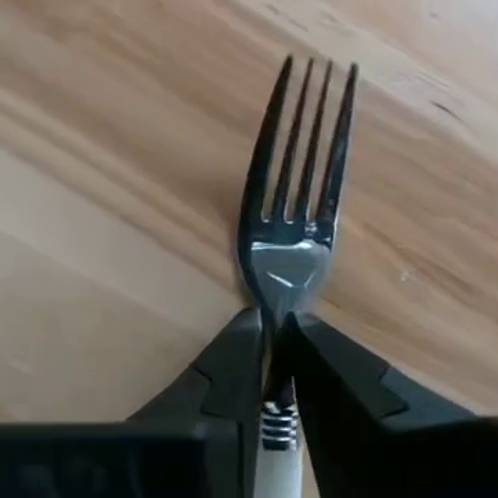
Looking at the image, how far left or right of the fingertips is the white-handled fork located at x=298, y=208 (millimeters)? 3 millimetres right
